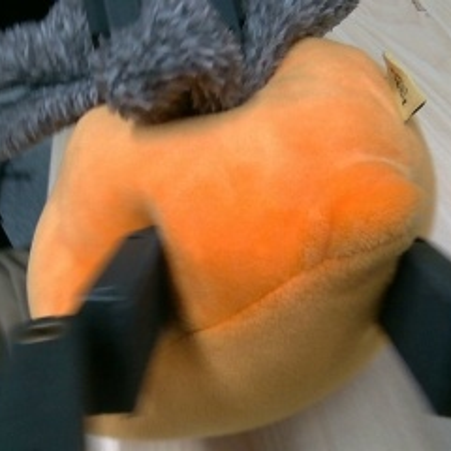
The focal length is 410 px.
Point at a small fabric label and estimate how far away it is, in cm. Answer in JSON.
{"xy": [404, 94], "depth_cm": 9.4}
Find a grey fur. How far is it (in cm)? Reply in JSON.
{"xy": [173, 70], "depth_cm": 9.9}
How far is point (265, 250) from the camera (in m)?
0.075
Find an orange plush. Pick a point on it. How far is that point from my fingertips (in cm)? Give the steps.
Where the fingertips would meet: at (263, 249), depth ≈ 11.2 cm
Orange plush: at (277, 185), depth ≈ 7.7 cm
Forward = object depth − fingertip depth = 7.7 − 11.2 = -3.5 cm
Right of the fingertips ≈ 0.0 cm
Down from the fingertips ≈ -1.4 cm
Straight-line distance = √(forward² + right² + down²) = √((-3.5)² + 0.0² + (-1.4)²) = 3.8 cm
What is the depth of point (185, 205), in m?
0.080
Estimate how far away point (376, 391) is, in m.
0.141
